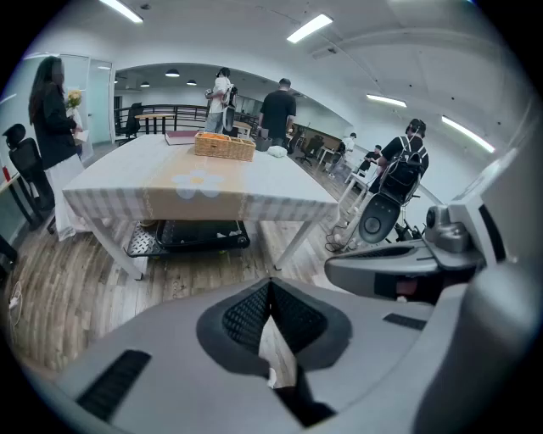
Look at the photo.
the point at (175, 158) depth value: 46.0 centimeters
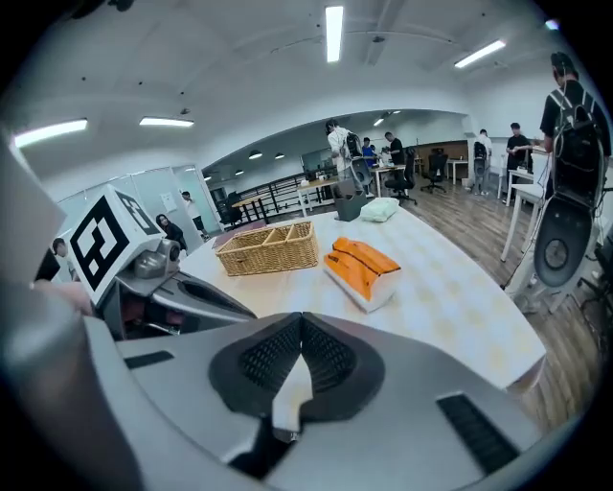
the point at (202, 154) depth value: 348.0 centimeters
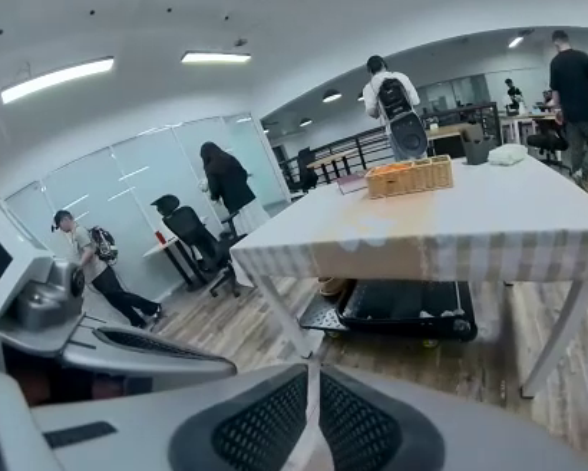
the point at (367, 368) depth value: 91.3 centimeters
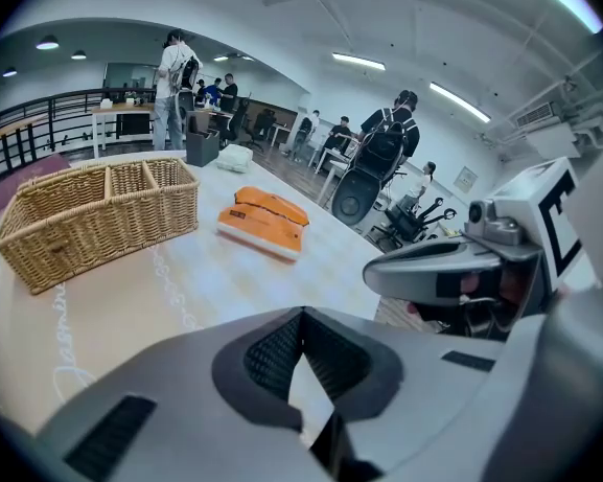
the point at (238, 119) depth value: 237.3 centimeters
